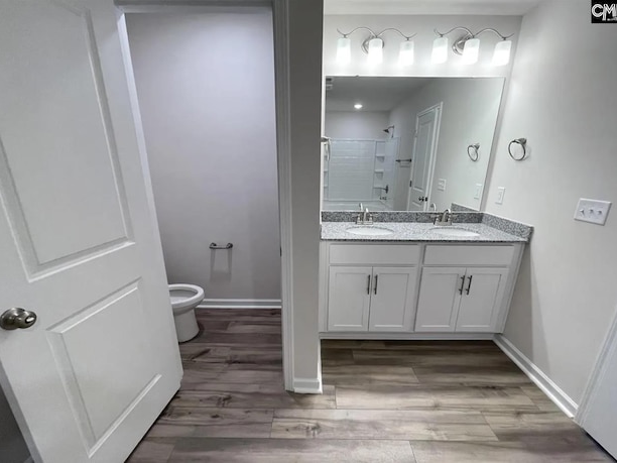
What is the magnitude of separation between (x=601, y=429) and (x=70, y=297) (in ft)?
8.10

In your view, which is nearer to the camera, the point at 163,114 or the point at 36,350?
the point at 36,350

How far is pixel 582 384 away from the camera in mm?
1338

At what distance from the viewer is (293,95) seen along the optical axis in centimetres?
108

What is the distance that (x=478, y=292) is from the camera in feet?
5.92

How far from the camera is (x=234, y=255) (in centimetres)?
233

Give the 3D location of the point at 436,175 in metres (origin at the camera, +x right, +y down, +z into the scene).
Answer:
(1.09, -0.48, 2.11)

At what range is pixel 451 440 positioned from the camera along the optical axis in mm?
1266

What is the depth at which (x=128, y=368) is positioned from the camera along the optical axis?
1.16 m

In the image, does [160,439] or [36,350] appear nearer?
[36,350]

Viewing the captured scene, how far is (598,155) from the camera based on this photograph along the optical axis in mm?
1257

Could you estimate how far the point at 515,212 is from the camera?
1807mm

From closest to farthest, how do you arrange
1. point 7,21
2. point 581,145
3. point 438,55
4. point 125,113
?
point 7,21
point 125,113
point 581,145
point 438,55

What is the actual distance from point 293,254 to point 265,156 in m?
1.12

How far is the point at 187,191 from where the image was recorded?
2167mm

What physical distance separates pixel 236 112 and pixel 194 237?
114cm

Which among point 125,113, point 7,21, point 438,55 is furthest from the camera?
point 438,55

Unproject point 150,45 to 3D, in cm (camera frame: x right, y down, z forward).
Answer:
(-119, -140, 190)

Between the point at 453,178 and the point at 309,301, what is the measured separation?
167 cm

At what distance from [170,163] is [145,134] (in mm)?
286

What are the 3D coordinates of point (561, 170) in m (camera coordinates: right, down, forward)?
(1.51, -0.36, 1.46)

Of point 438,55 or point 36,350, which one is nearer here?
point 36,350

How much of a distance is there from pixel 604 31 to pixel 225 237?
2.70m
